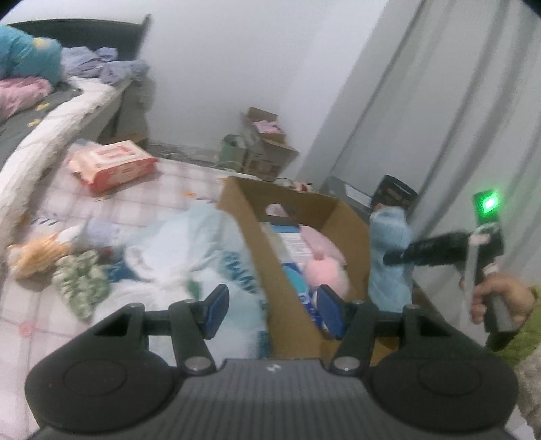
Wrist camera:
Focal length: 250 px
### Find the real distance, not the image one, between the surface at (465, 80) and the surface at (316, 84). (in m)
1.079 m

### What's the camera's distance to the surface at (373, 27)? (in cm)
118.9 cm

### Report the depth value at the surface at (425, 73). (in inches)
47.0 in

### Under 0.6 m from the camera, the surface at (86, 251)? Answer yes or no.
Yes

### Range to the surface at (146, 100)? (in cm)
152.2 cm

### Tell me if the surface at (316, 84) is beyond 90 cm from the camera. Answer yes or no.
Yes

